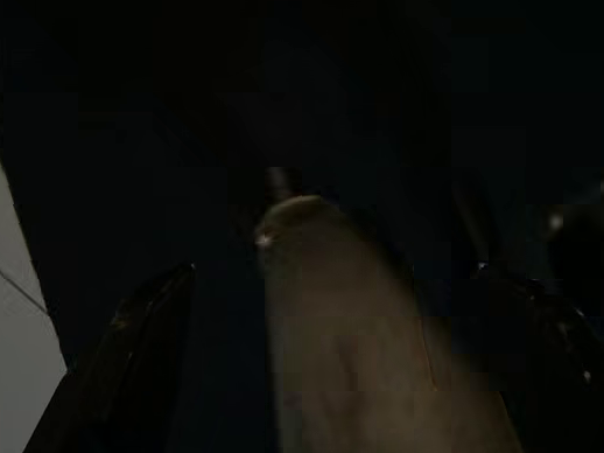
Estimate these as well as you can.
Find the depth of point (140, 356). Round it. The camera is 8cm from point (140, 356).
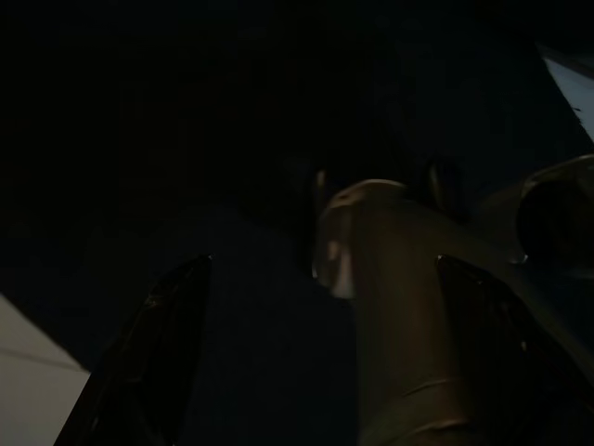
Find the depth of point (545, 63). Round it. The camera is 76cm from point (545, 63).
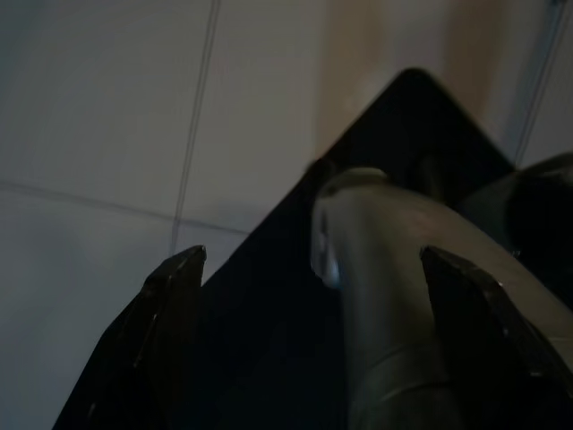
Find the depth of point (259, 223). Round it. The camera is 60cm from point (259, 223).
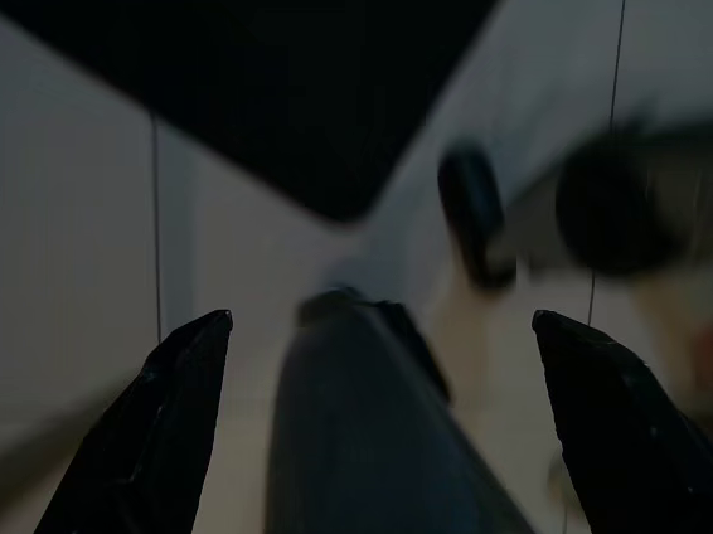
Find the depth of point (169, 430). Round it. The camera is 8cm from point (169, 430).
